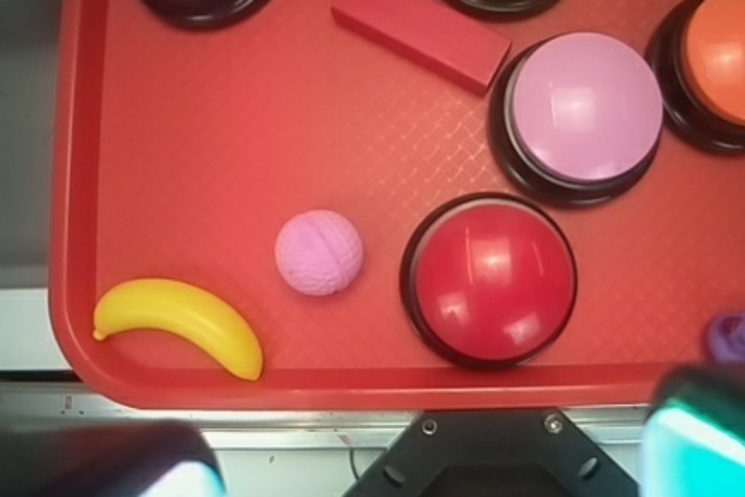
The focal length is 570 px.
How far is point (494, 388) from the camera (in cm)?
26.6
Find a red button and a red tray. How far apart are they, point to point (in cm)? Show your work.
Red button: at (488, 278), depth ≈ 24.5 cm
Red tray: at (197, 158), depth ≈ 28.2 cm
Gap in the image plane ≈ 15.5 cm
Depth gap = 28.2 − 24.5 = 3.7 cm
Distance = √(gap in the image plane² + depth gap²) = √(15.5² + 3.7²) = 15.9 cm
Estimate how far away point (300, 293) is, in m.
0.279
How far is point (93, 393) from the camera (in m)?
0.275
